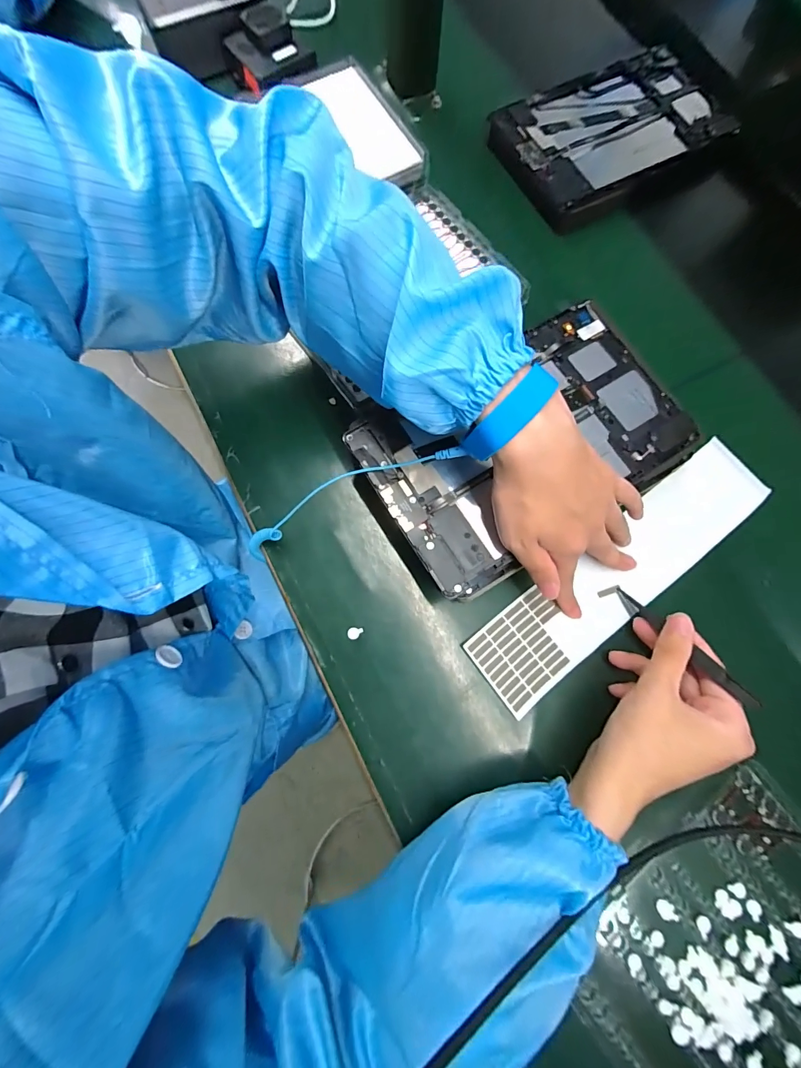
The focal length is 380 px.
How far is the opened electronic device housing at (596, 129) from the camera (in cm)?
42.2
